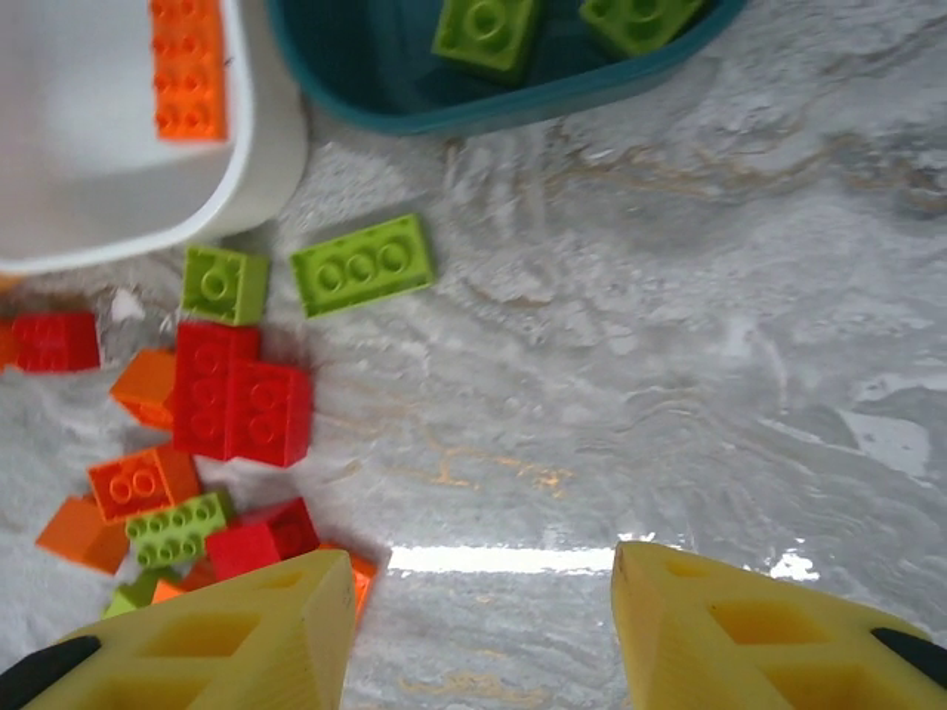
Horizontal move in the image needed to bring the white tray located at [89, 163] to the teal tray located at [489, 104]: right.
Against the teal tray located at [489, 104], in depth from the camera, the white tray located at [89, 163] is farther.
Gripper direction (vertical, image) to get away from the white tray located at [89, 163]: down.
